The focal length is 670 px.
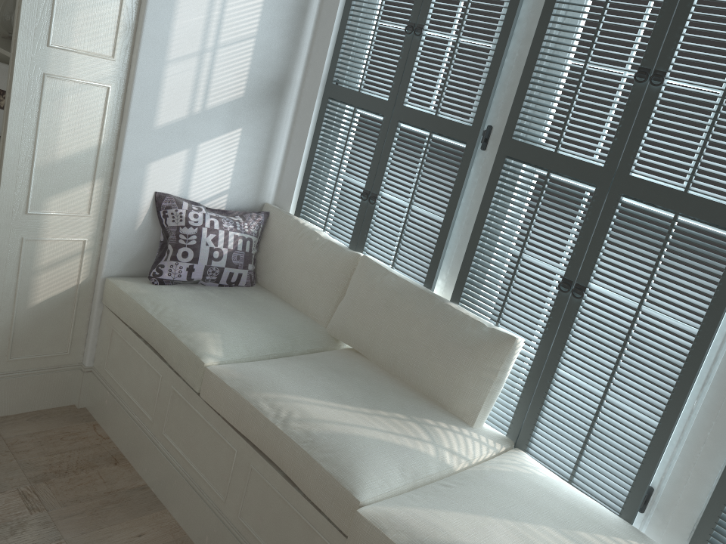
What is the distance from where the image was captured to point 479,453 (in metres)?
2.16

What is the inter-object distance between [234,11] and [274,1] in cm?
20

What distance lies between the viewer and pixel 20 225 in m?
2.48

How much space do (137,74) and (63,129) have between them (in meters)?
0.34

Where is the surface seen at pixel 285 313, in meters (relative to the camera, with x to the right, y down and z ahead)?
(-0.32, 0.17, 2.75)

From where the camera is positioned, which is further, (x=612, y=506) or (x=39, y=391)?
(x=39, y=391)

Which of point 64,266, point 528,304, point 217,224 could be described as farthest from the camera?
point 217,224

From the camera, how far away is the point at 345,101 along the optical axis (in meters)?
2.83

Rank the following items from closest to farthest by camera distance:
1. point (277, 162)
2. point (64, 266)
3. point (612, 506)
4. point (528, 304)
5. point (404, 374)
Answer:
point (612, 506), point (528, 304), point (404, 374), point (64, 266), point (277, 162)

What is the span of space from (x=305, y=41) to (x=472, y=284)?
1.37 meters

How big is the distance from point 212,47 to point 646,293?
187 cm

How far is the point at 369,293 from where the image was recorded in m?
2.59

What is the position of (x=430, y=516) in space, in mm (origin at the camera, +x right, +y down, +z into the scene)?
(175, 631, 1735)

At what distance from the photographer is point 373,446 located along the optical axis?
196 cm

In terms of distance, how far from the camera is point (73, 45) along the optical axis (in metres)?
2.37

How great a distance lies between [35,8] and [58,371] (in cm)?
143

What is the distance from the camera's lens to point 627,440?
2.02m

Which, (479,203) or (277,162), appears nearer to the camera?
(479,203)

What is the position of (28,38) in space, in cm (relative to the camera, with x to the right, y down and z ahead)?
(-113, -79, 226)

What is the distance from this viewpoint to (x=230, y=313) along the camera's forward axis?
262cm

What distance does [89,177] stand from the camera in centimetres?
259

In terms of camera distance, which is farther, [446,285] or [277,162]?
[277,162]

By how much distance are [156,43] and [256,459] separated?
61.9 inches
